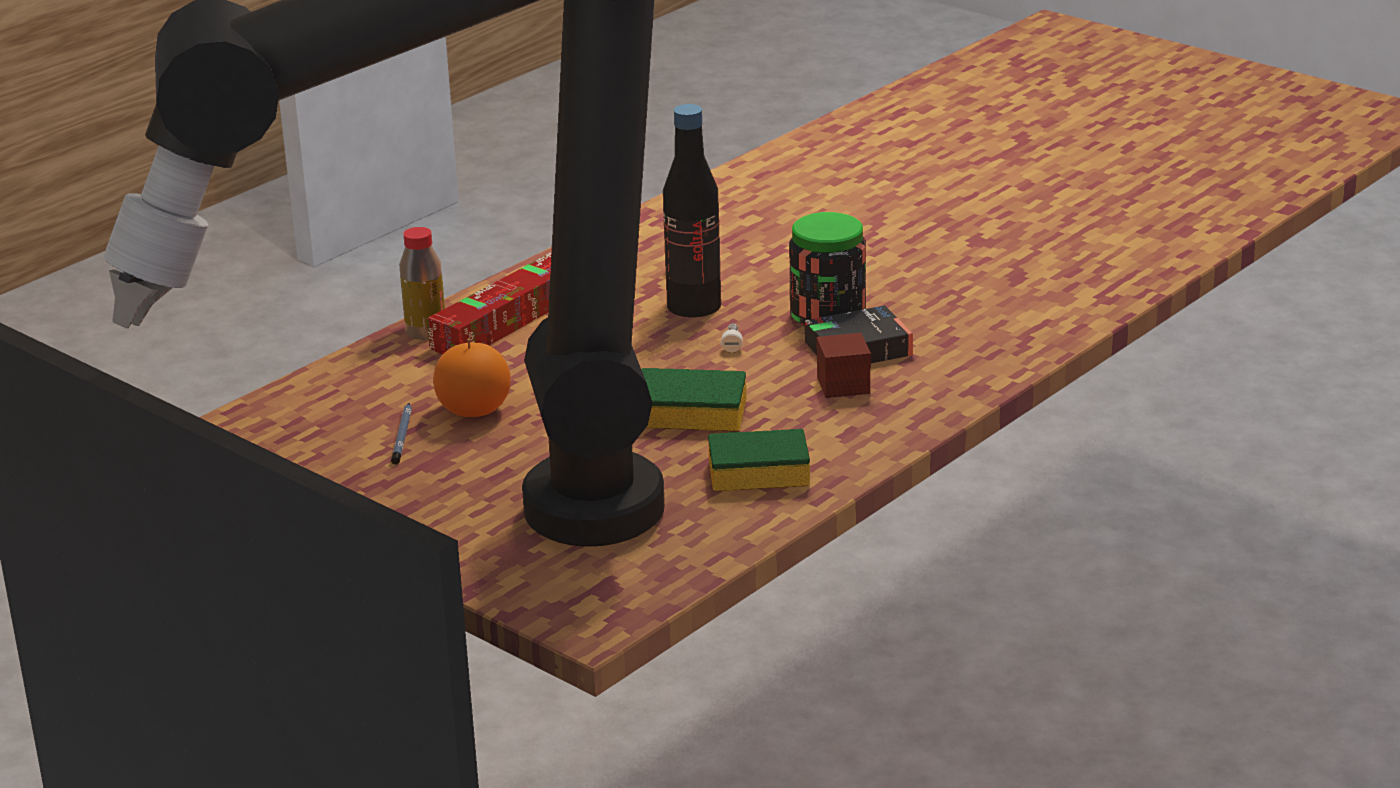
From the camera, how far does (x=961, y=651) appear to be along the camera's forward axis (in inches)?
145.29

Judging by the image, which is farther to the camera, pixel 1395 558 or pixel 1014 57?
pixel 1395 558

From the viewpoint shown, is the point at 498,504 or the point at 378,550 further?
the point at 498,504

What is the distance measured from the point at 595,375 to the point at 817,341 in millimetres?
396

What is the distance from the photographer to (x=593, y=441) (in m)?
2.295

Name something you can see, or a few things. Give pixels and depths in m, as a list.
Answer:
- pen [401,434]: 2.519 m
- box [494,309]: 2.692 m

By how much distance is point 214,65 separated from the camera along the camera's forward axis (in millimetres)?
2111

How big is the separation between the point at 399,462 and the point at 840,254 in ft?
1.731

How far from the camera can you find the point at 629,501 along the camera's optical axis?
7.682 feet

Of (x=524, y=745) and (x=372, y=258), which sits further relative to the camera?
(x=372, y=258)

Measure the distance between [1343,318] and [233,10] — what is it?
2883 millimetres

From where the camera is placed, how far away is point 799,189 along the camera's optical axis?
3041 mm

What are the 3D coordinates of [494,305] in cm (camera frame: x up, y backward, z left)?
(9.5, -270.0, 22.0)

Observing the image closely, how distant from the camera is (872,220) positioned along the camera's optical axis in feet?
9.702

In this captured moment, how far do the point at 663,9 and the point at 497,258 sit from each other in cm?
138.1

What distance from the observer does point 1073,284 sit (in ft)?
9.167

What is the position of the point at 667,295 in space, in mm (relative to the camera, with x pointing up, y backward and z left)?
(108, -2759, 36)

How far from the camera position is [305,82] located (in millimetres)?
2150
